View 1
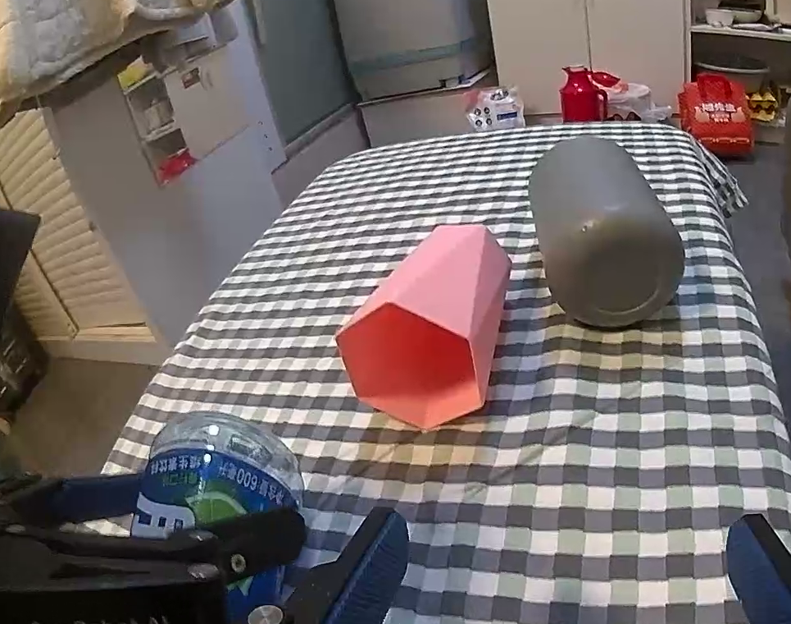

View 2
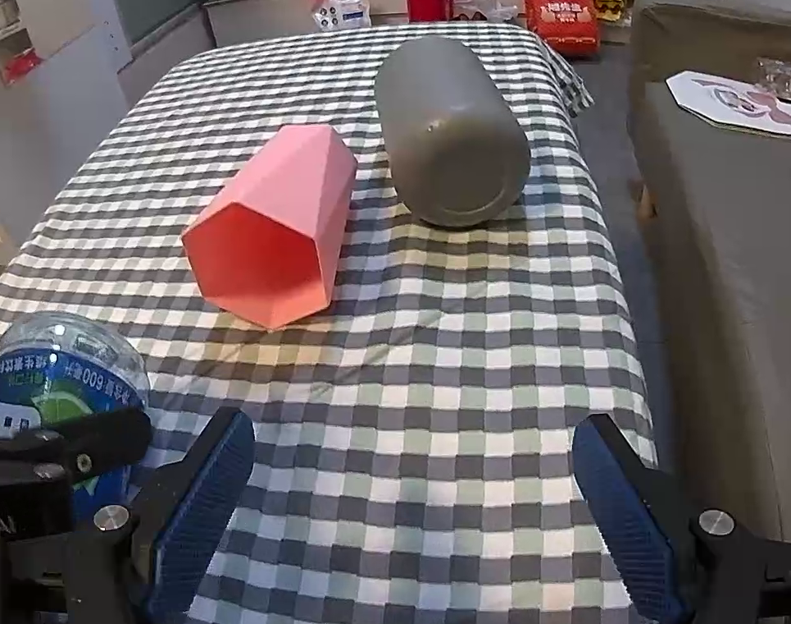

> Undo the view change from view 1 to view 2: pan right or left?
left
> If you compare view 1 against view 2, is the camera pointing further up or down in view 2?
down
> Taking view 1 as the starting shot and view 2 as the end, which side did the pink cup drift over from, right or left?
right
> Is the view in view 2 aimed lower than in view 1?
yes
